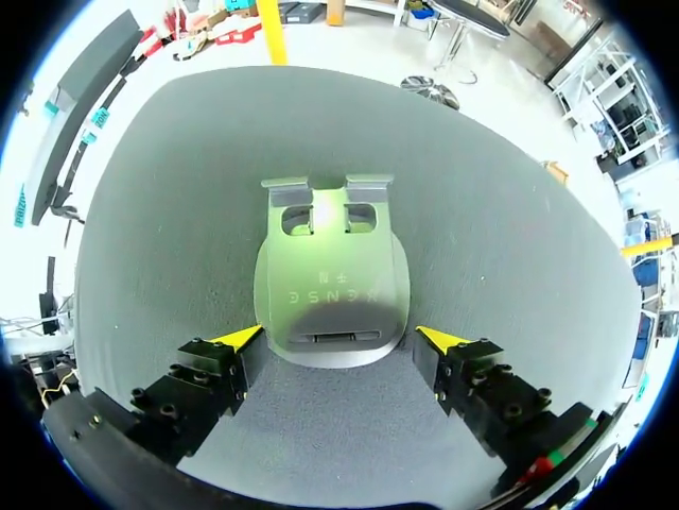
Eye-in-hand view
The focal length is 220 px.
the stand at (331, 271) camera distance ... 9.9 centimetres.
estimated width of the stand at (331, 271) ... 8.3 centimetres.
